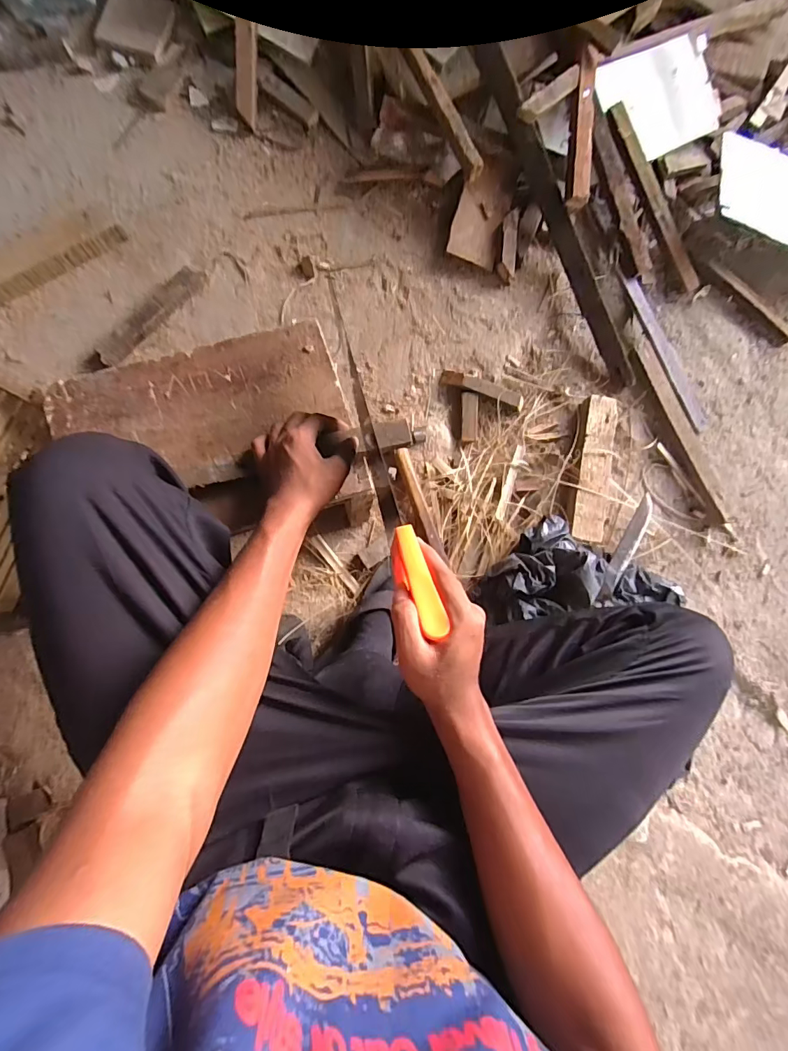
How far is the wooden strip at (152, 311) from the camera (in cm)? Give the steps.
Edge pixels: (99, 362), (203, 270)
Physical size ≈ 23.3 cm
Apparent size = √((203 − 99)² + (362 − 270)²) = 139 px
Focal length ≈ 450 px
Distance from the camera = focal length × physical size / apparent size = 450 × 23.3 / 139 = 75.4 cm
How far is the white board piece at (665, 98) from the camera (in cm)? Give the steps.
Edge pixels: (601, 109), (707, 69)
Physical size ≈ 20.9 cm
Apparent size = √((707 − 601)² + (109 − 69)²) = 113 px
Distance from the camera = focal length × physical size / apparent size = 450 × 20.9 / 113 = 83.2 cm
